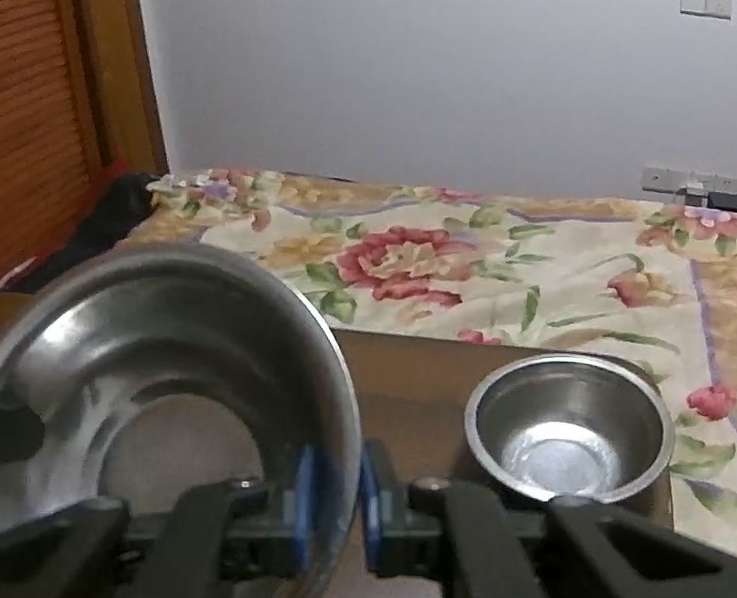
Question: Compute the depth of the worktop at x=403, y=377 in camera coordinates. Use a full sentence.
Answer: Judging by eye, the worktop at x=403, y=377 is 482 millimetres from the camera.

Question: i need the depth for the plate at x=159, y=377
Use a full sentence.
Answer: Seen from the camera, the plate at x=159, y=377 lies at a depth of 186 millimetres.

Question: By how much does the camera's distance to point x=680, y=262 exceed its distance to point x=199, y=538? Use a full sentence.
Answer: The extra depth of point x=680, y=262 over point x=199, y=538 is 1040 millimetres.

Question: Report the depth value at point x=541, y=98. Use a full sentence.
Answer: From the viewpoint of this photo, point x=541, y=98 is 1953 millimetres away.

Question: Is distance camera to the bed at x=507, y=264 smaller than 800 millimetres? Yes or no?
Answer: no

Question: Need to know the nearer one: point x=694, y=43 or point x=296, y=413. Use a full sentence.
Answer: Between point x=694, y=43 and point x=296, y=413, the one more in the foreground is point x=296, y=413.

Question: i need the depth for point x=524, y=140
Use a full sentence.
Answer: The camera is separated from point x=524, y=140 by 2038 millimetres.

